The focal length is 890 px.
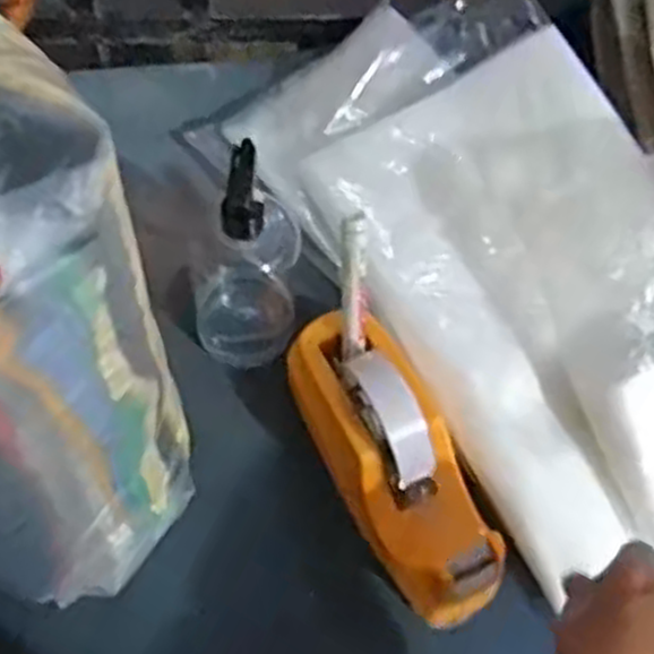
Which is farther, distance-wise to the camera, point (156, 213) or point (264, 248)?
point (156, 213)

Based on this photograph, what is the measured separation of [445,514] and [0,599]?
0.279 m

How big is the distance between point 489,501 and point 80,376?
32.6cm

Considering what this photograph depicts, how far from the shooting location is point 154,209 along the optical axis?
2.309ft

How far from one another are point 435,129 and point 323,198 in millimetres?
106

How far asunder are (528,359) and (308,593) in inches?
8.47

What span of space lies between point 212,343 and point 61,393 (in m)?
0.285

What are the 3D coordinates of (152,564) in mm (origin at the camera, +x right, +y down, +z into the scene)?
(-114, 154, 589)

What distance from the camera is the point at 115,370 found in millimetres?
402

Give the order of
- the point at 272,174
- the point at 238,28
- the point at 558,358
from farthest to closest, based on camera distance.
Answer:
the point at 238,28 > the point at 272,174 > the point at 558,358

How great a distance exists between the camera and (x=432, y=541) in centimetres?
57.2

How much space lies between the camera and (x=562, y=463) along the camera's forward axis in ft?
1.966

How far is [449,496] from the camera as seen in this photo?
1.892 ft

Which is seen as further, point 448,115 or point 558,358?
point 448,115

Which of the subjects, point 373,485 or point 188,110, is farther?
point 188,110

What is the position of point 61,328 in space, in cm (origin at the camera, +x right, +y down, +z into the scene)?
(-9.7, 0.1, 32.2)

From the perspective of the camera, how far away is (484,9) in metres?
0.706

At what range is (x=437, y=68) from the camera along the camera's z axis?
2.309 ft

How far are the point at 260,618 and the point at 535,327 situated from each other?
266mm

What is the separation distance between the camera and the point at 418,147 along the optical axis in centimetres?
69.2

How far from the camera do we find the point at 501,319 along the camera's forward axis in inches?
25.02

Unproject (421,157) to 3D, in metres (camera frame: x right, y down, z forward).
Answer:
(0.073, -0.132, 0.690)

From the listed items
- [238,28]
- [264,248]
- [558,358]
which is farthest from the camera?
[238,28]
